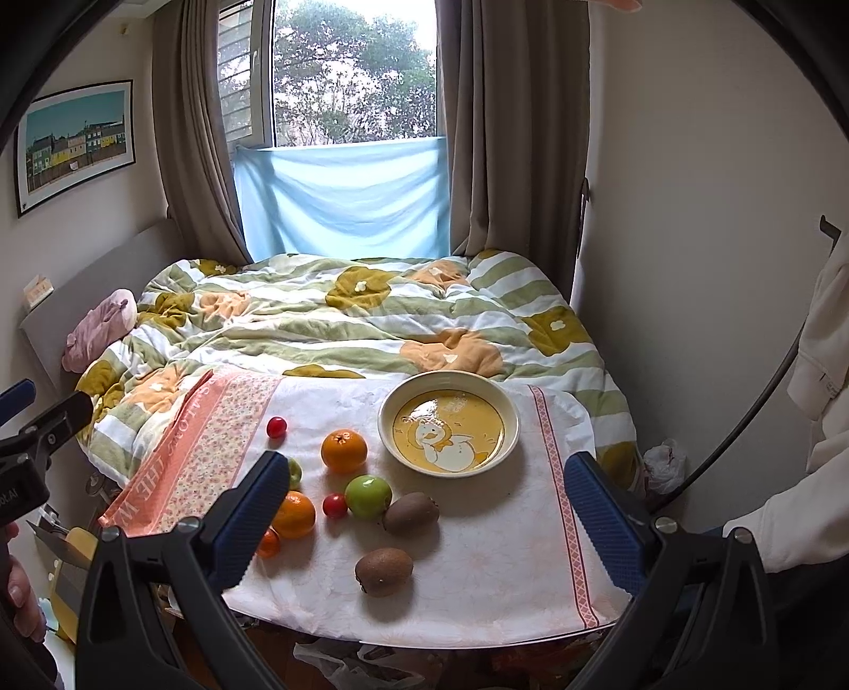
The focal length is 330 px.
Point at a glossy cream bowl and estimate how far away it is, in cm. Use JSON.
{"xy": [429, 381], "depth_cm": 52.2}
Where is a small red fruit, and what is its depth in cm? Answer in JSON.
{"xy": [334, 506], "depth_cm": 34.9}
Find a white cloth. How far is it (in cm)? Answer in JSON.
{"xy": [496, 578], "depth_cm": 29.7}
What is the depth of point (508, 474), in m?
0.409
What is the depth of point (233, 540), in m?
0.067
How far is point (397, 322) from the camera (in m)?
0.997
